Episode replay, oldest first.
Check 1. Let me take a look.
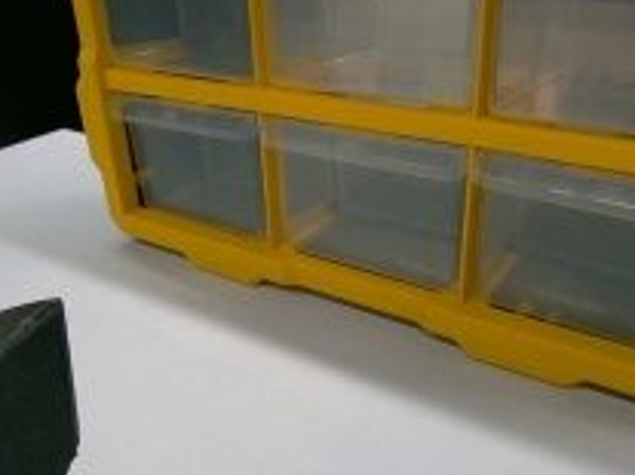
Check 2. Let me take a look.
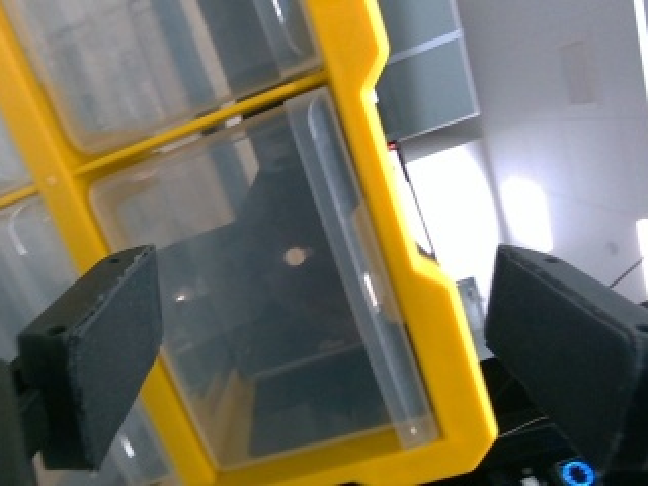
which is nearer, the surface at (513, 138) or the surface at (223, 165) the surface at (223, 165)
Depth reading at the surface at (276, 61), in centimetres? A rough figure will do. 12 cm
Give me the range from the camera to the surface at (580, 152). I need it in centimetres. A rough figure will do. 212 cm
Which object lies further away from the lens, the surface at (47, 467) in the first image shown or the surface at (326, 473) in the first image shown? the surface at (326, 473) in the first image shown
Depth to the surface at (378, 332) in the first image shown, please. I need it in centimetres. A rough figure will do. 36 cm
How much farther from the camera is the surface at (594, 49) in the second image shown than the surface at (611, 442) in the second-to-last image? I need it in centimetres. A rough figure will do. 156 cm
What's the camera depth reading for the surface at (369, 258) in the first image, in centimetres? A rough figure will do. 36 cm
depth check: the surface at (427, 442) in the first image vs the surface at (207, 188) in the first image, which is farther the surface at (207, 188) in the first image
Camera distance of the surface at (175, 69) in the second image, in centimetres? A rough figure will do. 13 cm
